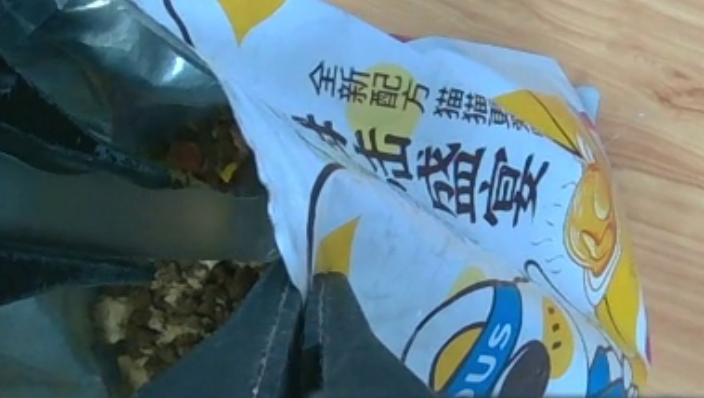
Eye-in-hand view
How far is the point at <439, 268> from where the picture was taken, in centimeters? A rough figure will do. 18 centimeters
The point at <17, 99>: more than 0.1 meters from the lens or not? yes
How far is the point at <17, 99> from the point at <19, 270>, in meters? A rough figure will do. 0.04 meters
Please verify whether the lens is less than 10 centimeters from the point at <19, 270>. no
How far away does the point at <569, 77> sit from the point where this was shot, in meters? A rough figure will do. 0.42 meters
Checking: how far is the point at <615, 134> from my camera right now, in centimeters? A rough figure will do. 42 centimeters
